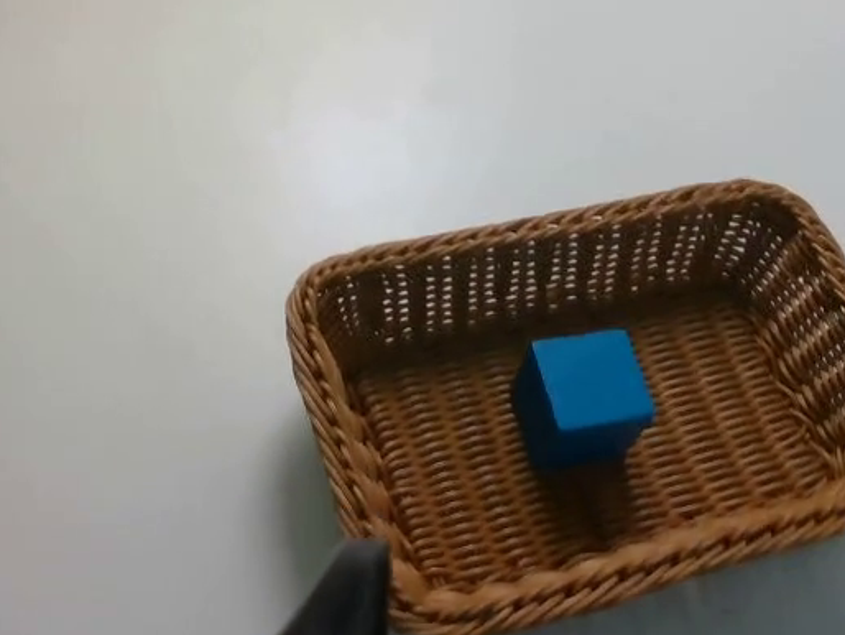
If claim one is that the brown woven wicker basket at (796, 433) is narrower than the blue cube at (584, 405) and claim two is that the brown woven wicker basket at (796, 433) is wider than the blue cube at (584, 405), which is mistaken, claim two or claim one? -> Claim one.
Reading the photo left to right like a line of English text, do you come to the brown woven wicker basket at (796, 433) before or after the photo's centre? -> After.
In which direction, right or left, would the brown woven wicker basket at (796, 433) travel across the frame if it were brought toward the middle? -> Left.
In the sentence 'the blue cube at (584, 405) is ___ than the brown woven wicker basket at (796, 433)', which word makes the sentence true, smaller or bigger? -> Smaller.
